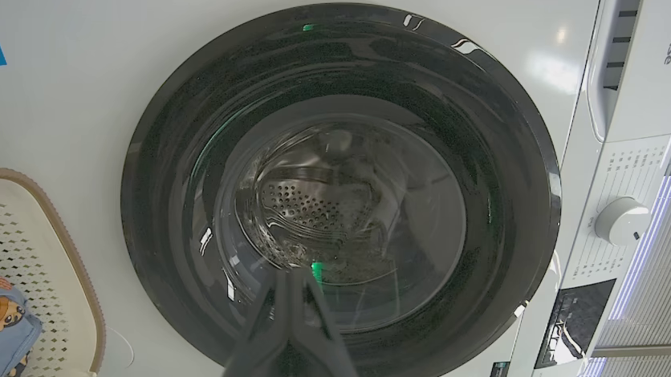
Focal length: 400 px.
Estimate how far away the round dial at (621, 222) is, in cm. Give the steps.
Real size ≈ 5.1 cm
Opposite edges: (609, 241), (637, 200)
Apparent size = sqrt((637 - 609)^2 + (241 - 200)^2) = 50 px
Depth = focal length * real size / apparent size = 400 * 5.1 / 50 = 40.8 cm
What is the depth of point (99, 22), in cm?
34.3
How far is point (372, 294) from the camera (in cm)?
49.6
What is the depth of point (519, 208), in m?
0.390
